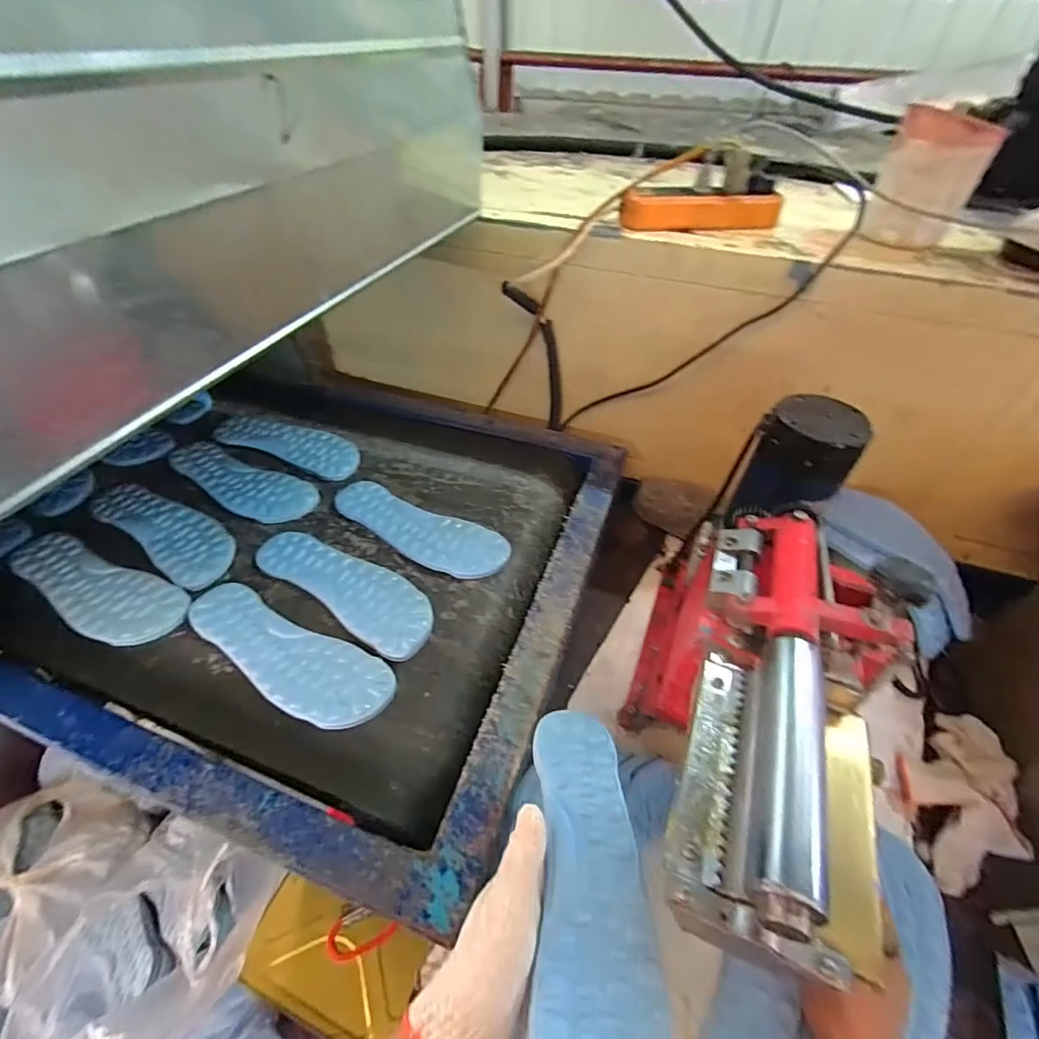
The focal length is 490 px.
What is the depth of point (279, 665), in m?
0.477
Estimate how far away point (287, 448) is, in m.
0.703
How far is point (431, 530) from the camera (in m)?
0.596
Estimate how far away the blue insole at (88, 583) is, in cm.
53.5
